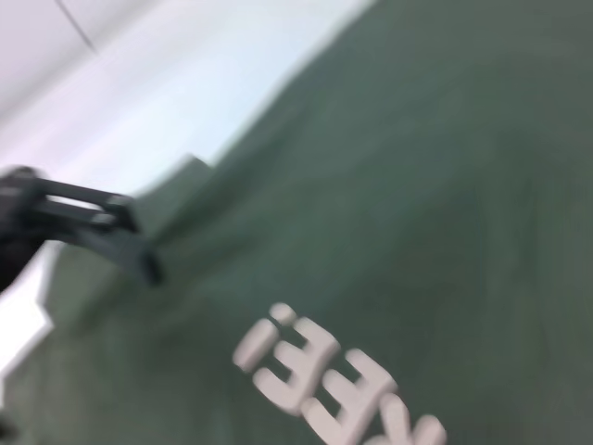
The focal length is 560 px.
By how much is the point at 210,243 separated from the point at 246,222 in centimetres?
3.3

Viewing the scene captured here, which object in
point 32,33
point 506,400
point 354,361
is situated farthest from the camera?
point 32,33

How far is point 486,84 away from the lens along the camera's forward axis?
45.1cm

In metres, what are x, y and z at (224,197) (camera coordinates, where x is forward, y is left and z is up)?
(0.483, 0.066, 0.023)

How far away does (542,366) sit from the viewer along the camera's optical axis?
0.301m

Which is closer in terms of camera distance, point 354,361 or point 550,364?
point 550,364

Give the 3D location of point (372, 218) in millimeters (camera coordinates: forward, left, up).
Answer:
(409, -51, 4)

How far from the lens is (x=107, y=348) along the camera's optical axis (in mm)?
428

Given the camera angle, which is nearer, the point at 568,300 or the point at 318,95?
the point at 568,300

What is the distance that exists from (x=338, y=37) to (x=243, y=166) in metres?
0.178

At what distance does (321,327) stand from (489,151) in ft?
0.580

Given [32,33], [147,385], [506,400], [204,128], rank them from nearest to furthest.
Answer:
[506,400] < [147,385] < [204,128] < [32,33]

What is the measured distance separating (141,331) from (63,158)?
0.285 m

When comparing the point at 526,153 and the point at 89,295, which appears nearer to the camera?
the point at 526,153

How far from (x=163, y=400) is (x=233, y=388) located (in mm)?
51

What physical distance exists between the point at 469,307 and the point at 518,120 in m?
0.161

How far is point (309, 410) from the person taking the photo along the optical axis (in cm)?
33.6

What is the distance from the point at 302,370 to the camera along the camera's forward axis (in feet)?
1.162

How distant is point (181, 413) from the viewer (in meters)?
0.364

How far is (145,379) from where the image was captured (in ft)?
1.301

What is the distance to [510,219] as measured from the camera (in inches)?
14.38

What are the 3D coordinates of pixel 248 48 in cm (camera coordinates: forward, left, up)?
(62.2, 5.8, 19.4)

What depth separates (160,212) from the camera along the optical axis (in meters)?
0.499
